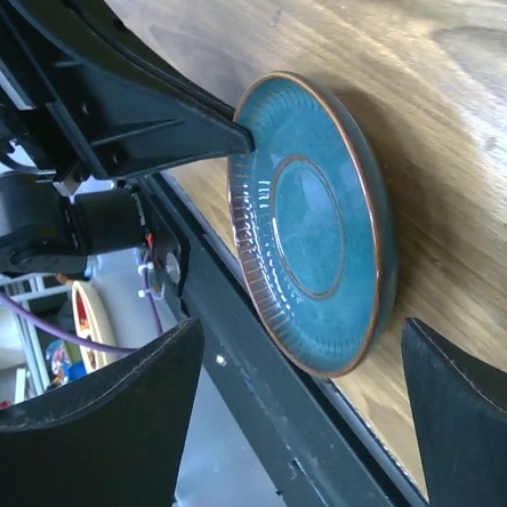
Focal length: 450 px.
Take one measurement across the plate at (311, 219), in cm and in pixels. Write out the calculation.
Physical span ≈ 13.2 cm
Edges: (289, 73), (335, 377)
Span in pixels = √((335 − 289)² + (377 − 73)²) = 307 px
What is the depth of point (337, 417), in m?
0.271
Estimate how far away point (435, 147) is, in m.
0.167
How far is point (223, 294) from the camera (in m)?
0.362
